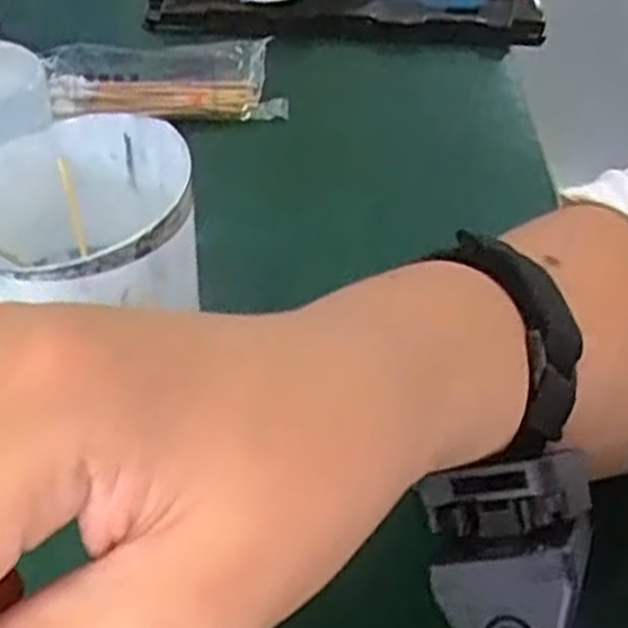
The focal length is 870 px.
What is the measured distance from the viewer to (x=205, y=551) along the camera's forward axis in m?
0.136

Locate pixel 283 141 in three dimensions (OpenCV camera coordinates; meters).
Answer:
(-0.018, -0.100, 0.498)

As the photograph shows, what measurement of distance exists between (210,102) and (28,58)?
0.175m

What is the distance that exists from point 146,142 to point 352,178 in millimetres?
232

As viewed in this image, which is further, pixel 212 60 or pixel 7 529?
pixel 212 60

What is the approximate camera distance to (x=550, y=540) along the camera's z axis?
20.7cm

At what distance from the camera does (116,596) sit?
134 millimetres

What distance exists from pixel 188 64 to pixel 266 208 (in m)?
0.096

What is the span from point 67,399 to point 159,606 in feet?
0.117

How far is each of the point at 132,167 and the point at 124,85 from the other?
0.168 meters

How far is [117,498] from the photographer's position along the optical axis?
133mm

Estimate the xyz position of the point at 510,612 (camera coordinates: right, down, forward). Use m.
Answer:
(0.043, 0.066, 0.197)

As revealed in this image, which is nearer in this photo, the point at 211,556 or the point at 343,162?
the point at 211,556

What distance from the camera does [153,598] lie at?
5.28 inches

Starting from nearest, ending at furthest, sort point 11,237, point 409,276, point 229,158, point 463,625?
point 463,625 → point 409,276 → point 11,237 → point 229,158

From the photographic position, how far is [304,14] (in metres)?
0.568

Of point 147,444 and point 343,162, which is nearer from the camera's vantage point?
point 147,444

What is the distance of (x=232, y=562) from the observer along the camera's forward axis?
0.138m

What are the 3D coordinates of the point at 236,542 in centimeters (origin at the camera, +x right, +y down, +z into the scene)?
(-1.2, 3.6, 13.8)

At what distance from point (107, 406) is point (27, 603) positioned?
1.43 inches

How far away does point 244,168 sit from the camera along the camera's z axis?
496 millimetres

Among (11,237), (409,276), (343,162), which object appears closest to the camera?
(409,276)

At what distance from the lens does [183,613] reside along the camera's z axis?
0.445ft
